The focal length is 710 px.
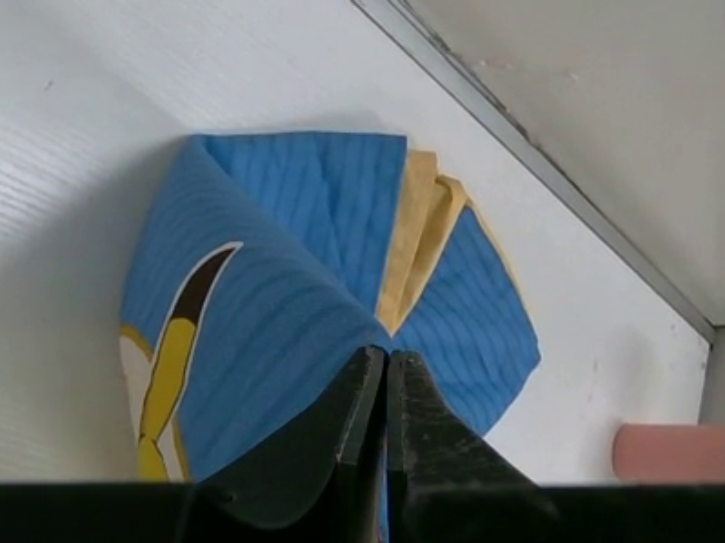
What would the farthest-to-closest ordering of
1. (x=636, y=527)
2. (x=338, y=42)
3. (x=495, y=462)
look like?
(x=338, y=42) > (x=495, y=462) > (x=636, y=527)

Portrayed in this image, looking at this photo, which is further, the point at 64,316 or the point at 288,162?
the point at 288,162

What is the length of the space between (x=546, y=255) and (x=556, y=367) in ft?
0.334

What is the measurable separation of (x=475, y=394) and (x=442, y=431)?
1.460 ft

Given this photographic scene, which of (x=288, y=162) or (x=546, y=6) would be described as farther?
(x=546, y=6)

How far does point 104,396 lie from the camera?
1.154ft

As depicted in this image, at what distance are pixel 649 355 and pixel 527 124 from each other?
311mm

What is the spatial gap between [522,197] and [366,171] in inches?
7.60

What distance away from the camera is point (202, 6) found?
0.394m

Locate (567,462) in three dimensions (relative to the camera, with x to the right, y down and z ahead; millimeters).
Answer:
(188, 174, 634)

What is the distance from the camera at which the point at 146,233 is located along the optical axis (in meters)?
0.358

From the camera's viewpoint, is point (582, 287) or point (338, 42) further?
point (582, 287)

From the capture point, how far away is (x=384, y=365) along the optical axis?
13.1 centimetres

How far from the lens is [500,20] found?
0.505m

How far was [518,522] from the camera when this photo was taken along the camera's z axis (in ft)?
0.105

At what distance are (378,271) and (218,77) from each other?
0.492 ft

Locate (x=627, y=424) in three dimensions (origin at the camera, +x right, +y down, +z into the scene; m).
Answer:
(0.272, 0.157, 0.708)

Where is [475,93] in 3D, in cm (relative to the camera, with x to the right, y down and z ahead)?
(9.0, -14.2, 56.4)

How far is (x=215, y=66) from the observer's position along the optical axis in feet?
1.307

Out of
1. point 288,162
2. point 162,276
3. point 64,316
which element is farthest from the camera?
point 288,162

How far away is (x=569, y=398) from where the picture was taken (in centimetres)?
63.9

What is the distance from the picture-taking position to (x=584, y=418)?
65.6 cm

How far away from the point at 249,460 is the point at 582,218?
0.628 m
